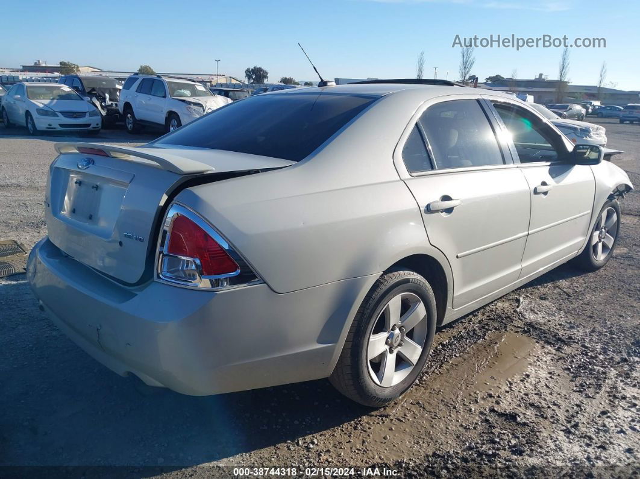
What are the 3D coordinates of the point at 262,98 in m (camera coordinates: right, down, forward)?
(-0.40, -0.99, 3.75)

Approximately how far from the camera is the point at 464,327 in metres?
4.01

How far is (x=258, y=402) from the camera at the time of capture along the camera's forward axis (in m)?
2.93

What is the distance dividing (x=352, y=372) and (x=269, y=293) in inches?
27.5

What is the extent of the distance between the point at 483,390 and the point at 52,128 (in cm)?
1555

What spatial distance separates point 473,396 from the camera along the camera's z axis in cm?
309

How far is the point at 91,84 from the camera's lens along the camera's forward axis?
20.4m

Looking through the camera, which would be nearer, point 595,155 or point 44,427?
point 44,427

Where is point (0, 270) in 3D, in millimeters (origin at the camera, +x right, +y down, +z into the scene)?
(-2680, 263, 4477)

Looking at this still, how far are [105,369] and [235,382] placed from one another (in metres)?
1.24

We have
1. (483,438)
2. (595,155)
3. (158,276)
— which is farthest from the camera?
(595,155)

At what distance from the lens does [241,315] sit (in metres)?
2.22

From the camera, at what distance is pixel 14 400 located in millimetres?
2824

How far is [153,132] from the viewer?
17672 millimetres

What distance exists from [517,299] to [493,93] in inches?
69.7

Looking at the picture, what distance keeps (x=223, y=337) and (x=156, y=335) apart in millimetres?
268

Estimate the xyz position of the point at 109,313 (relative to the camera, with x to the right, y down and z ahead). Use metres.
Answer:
(-0.93, 0.32, 2.36)

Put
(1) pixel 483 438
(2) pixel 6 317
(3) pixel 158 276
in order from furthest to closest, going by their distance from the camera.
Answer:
(2) pixel 6 317 > (1) pixel 483 438 > (3) pixel 158 276

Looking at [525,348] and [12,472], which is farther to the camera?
[525,348]

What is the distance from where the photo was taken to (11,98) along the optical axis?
16.6 m

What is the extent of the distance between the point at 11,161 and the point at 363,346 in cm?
1031

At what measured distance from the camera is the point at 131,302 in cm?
229

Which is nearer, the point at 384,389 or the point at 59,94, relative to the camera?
the point at 384,389
